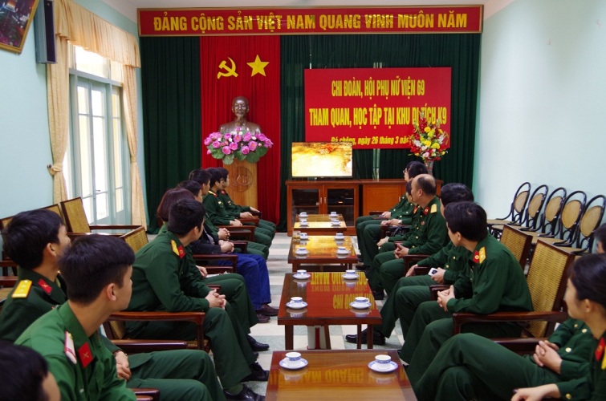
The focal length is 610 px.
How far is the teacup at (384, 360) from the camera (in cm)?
275.8
